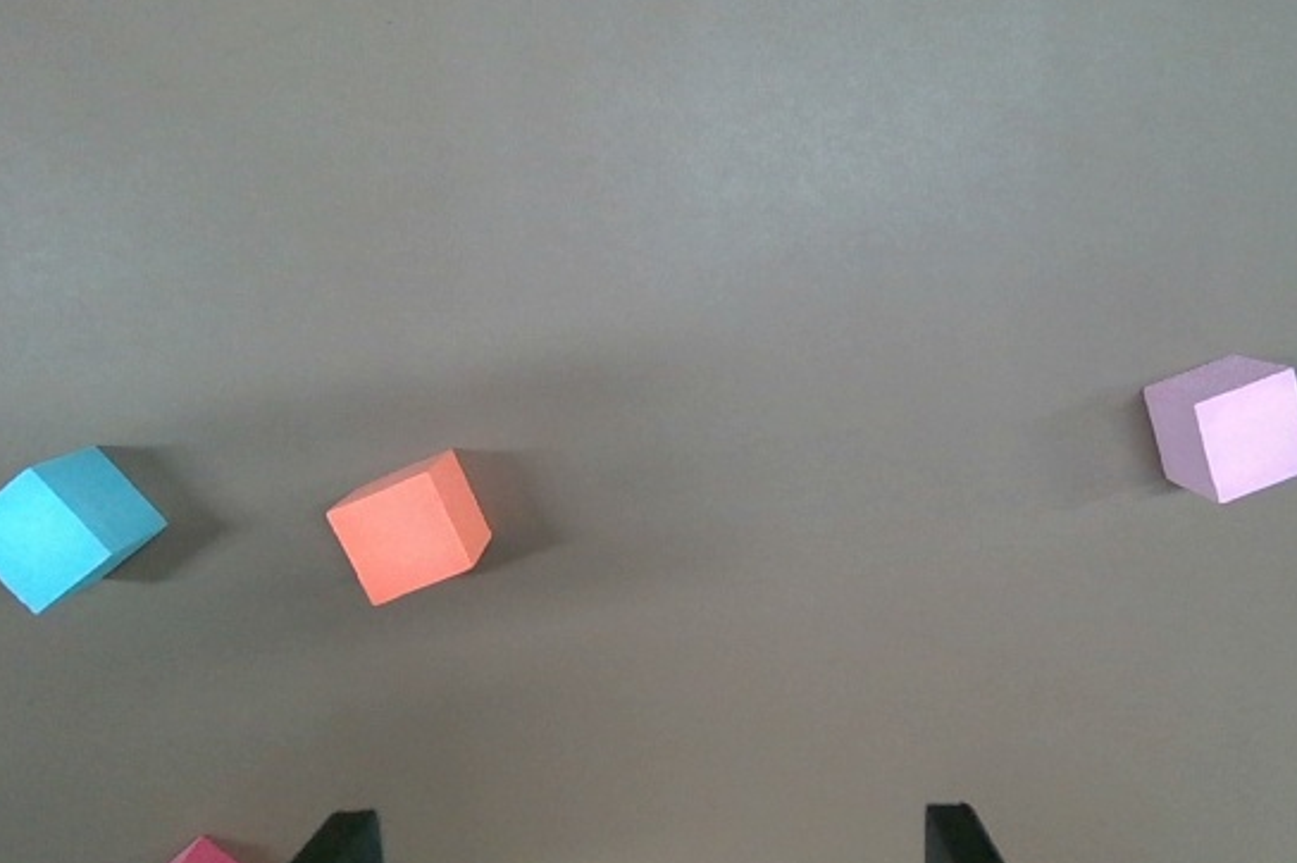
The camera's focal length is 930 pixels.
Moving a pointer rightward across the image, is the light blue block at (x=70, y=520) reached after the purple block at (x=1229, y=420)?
No.
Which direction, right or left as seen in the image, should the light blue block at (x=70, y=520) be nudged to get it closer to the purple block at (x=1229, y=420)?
Right.
